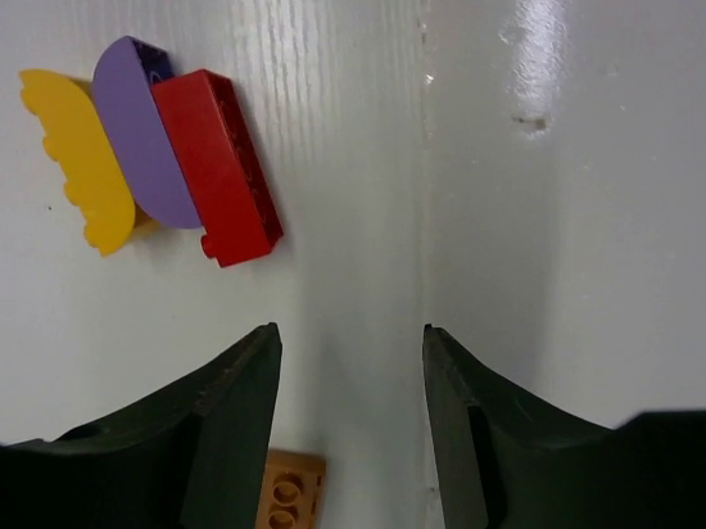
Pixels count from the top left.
What's the distance from my viewpoint to the point at column 268, row 528? Round it. Say it as you would aloud.

twenty-three centimetres

Depth of the point at column 91, row 267 from the viewer? Round it. Say it as you would aloud.

twenty-one centimetres

Guess how far the point at column 280, row 272 is from the lens. Round it. Say it as you would aloud.

twenty-one centimetres

Give me the depth of the point at column 23, row 389. Round it. Say it as you would aloud.

twenty-three centimetres

i need the depth for the point at column 148, row 308
Round it. Say it as you would aloud.

twenty-one centimetres

I want to know how far the point at column 535, row 385 is from the camera. Round it. Say it as you would aloud.

twenty-one centimetres

